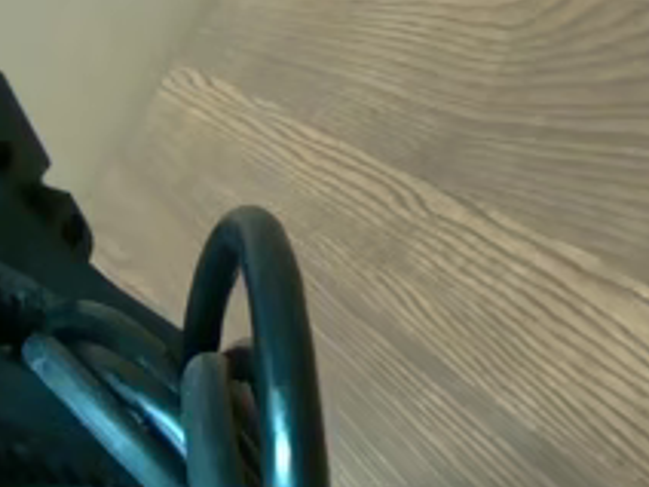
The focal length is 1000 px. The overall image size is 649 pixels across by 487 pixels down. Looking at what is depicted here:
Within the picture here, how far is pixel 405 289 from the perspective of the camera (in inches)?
19.73

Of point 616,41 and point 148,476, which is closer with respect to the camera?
point 148,476

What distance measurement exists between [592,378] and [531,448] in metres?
0.04

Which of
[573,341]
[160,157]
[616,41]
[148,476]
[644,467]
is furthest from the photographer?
[160,157]

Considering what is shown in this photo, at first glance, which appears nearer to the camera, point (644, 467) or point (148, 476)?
point (148, 476)

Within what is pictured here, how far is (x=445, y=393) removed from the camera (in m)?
0.44

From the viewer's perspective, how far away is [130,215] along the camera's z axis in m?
0.85

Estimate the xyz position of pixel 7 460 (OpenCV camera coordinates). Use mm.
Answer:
(-53, 36, 167)

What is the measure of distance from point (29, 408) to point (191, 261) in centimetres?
57.8

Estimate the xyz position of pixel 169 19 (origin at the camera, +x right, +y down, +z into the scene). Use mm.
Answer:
(-149, -215, 960)

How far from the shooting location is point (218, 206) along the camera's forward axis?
0.72 m

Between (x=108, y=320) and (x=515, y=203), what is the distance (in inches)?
13.74

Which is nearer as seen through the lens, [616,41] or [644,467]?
[644,467]

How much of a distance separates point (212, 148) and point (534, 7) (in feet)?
1.06

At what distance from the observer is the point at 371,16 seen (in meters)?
0.68

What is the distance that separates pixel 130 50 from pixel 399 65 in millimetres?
413

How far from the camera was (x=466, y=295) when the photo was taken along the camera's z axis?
463 mm

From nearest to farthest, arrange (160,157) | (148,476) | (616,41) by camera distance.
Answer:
(148,476)
(616,41)
(160,157)

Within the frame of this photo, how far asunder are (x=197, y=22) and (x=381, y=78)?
0.39m

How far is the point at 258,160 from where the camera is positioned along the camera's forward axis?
0.71m

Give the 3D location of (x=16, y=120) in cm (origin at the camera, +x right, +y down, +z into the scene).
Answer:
(-6.1, -2.4, 19.6)

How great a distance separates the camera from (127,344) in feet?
0.46

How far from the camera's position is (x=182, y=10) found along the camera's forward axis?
96.3 cm
